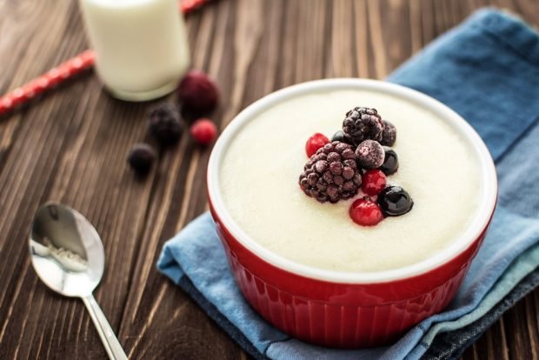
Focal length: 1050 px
Does the red frozen berry on wood at x=198, y=93 lie beyond 40 in of the camera?
Answer: Nope
Less than 15 in from the camera: is that where the point at x=158, y=96 is?
Answer: Nope
In terms of distance from the camera, does the point at x=490, y=244 exceed the point at x=425, y=16?
Answer: Nope
The black currant berry at x=395, y=201 is how far from the camera?
Answer: 13.7 in
The red ramekin at x=338, y=290 nearer to the lens than the spoon bowl at x=66, y=250?
Answer: Yep
Now determine: the point at x=10, y=277 or the frozen blackberry at x=331, y=173, which is farther from the camera?
Answer: The point at x=10, y=277
camera to the dark frozen berry on wood at x=165, y=123 distance pls
Answer: 17.9 in
